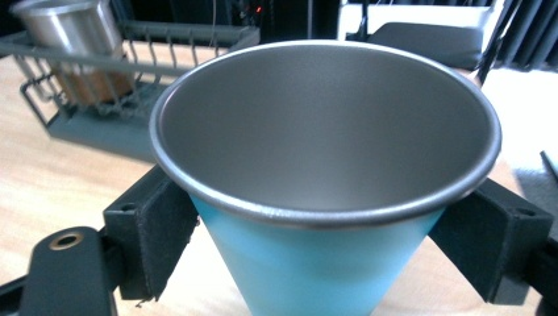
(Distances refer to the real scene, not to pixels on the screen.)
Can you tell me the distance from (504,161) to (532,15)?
6.550ft

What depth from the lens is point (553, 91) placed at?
5.219ft

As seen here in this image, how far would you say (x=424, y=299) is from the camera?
16.7cm

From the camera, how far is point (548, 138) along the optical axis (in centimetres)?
125.7

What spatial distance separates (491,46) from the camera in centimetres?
90.3

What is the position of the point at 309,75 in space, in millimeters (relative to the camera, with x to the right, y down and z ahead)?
(12, -31, 107)

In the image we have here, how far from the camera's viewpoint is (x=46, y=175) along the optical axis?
270mm

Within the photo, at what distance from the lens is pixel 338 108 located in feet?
0.347

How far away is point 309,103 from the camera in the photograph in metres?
0.109

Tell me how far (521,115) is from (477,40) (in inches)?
28.63

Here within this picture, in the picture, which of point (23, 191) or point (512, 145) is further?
point (512, 145)

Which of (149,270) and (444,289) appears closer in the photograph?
(149,270)

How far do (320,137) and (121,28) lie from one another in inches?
11.74

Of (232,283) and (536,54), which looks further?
(536,54)

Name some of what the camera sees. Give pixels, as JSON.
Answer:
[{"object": "basket", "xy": [165, 40]}, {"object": "blue cup", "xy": [315, 262]}]

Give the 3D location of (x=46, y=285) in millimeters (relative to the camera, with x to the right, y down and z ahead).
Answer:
(-41, 22, 50)

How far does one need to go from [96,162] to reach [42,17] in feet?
0.424

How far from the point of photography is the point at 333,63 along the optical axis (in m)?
0.104
